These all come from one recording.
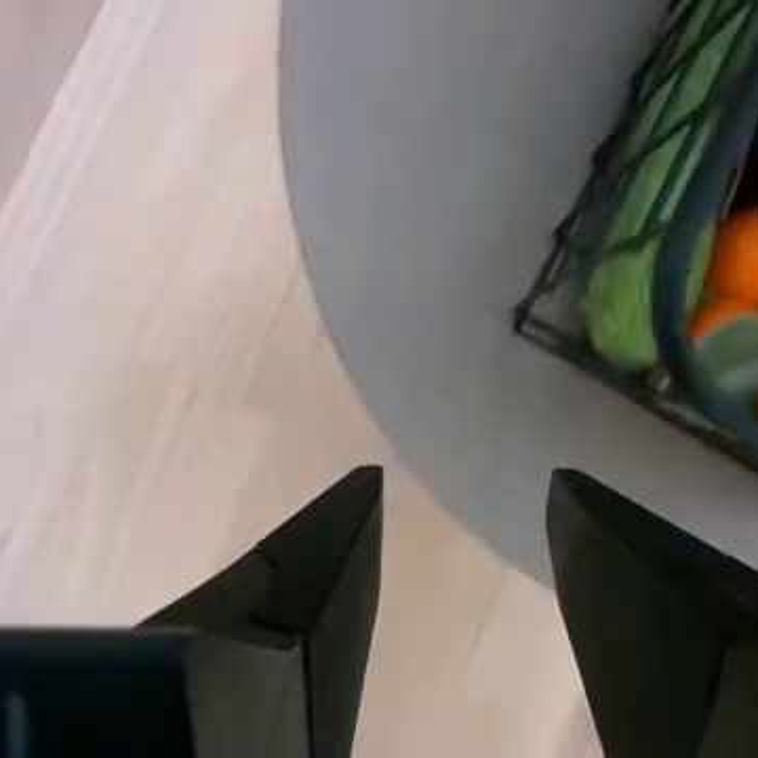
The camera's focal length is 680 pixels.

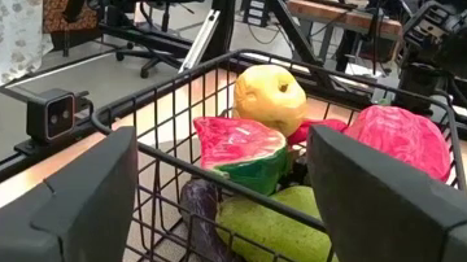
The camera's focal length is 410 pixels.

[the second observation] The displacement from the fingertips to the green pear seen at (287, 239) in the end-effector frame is 5.7 cm right, 14.2 cm down and 12.2 cm forward.
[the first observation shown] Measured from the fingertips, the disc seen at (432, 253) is 12.7 cm away.
